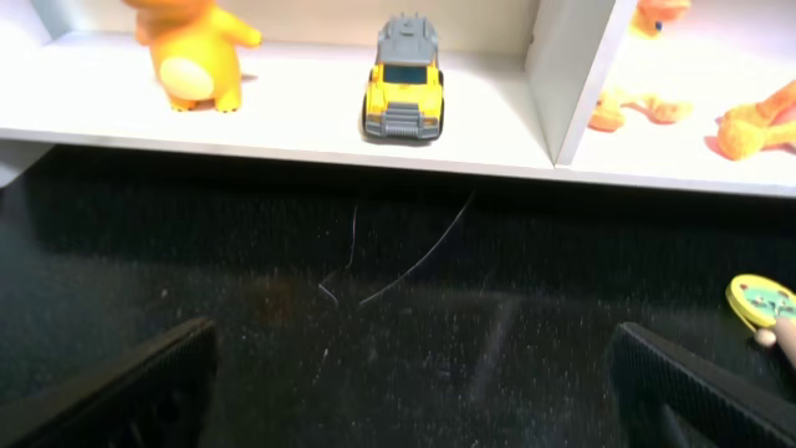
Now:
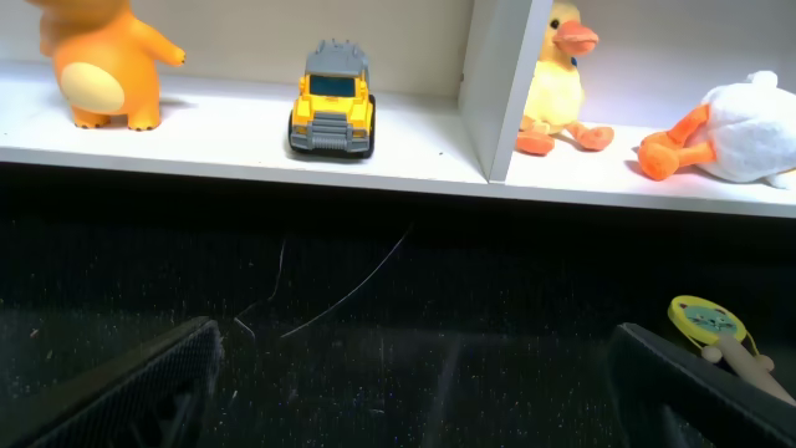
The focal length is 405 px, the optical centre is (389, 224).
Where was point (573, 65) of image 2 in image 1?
[658, 29]
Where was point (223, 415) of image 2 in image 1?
[318, 369]
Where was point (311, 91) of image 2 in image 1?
[384, 79]
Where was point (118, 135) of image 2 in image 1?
[208, 117]
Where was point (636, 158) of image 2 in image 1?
[716, 135]
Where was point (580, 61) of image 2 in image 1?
[665, 24]
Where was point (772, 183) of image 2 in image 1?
out of view
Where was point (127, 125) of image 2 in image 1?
[214, 107]
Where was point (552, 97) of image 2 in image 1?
[629, 67]
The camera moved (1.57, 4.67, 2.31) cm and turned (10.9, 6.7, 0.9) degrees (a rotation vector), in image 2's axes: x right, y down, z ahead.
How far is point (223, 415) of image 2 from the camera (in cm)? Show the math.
Same point in image 1: (318, 369)
Lens distortion: small
Without the rotation = (318, 369) rotated by (-10.9, -6.7, -0.9) degrees = (262, 471)
Shift in y = 471 - 415 = 56 px
Pixels from centre = 471 - 224 = 247 px
Depth = (focal length · move down - pixels from centre · move ahead) / shift = (405 · 4.67 - 247 · 2.31) / 56 = (1891.35 - 570.57) / 56 = 1320.78 / 56 = 23.6 cm
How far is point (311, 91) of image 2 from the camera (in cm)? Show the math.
Same point in image 1: (384, 79)
Lens distortion: small
Without the rotation = (384, 79) rotated by (-10.9, -6.7, -0.9) degrees = (336, 161)
Shift in y = 161 - 91 = 70 px
Pixels from centre = 161 - 224 = -63 px
Depth = (focal length · move down - pixels from centre · move ahead) / shift = (405 · 4.67 - (-63) · 2.31) / 70 = (1891.35 - (-145.53)) / 70 = 2036.88 / 70 = 29.1 cm
